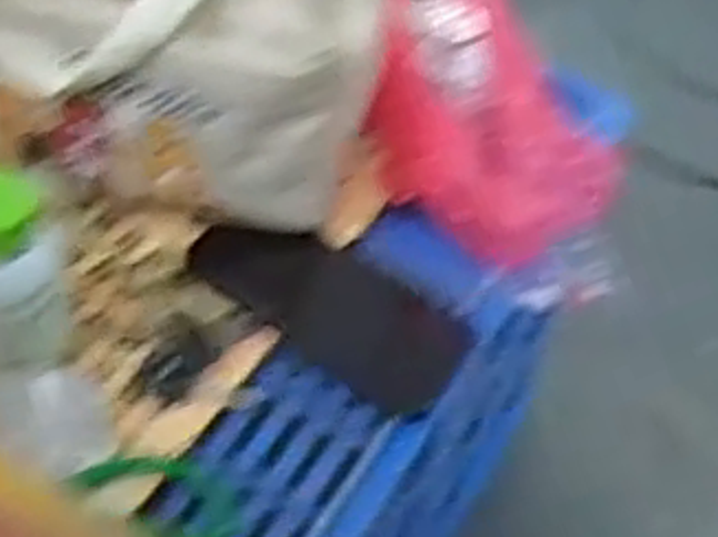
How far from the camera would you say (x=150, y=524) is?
2.160 feet

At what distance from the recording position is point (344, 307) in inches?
36.38

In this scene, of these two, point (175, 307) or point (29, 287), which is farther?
point (175, 307)

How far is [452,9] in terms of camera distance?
787mm

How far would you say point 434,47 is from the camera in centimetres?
76.9

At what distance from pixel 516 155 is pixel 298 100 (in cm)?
16.0

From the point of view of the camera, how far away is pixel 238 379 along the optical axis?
28.50 inches

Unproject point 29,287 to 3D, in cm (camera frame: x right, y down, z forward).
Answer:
(-16.8, 1.0, 65.1)

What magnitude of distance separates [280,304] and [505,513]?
0.327m

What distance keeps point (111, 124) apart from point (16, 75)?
5.8 centimetres

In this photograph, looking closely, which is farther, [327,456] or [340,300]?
[340,300]

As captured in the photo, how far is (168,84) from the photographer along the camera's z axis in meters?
0.681

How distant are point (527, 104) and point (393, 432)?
0.222 m

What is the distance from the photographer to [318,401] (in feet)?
2.415

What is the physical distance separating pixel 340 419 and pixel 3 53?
0.276 meters

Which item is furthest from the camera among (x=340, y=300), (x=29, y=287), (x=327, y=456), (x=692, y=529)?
(x=692, y=529)

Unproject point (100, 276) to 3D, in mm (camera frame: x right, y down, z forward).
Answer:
(-150, 5, 743)

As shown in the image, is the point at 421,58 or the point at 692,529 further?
the point at 692,529

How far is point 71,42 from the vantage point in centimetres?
68.9

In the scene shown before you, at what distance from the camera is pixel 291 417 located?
727 mm

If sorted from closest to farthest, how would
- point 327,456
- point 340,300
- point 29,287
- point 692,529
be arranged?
1. point 29,287
2. point 327,456
3. point 340,300
4. point 692,529

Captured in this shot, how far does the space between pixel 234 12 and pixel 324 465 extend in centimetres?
25.2

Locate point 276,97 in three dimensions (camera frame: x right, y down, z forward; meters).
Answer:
(-0.043, -0.090, 0.672)
